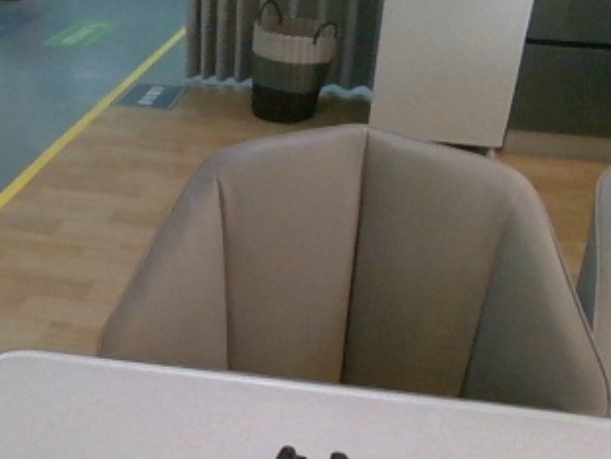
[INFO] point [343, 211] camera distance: 0.816 m.
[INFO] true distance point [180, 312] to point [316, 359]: 0.162 m.
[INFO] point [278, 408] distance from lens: 0.694 m.
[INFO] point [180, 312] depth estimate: 0.759 m.
